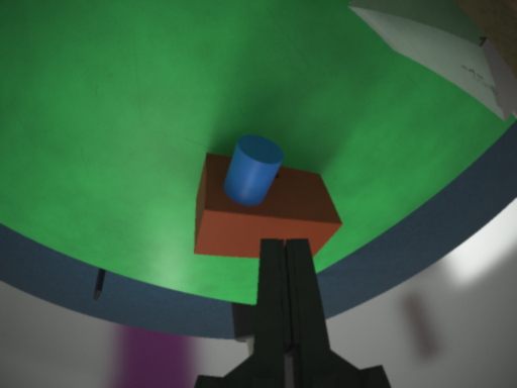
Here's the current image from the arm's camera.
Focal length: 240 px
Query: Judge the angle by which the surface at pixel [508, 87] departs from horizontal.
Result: 0°
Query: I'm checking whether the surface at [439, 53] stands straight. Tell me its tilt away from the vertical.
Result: 0°
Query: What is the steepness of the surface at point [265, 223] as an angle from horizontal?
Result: 0°
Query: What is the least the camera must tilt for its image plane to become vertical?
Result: 43°
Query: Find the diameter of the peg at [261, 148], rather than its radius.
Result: 2.1 centimeters
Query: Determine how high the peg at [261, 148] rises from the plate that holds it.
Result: 2.5 centimeters
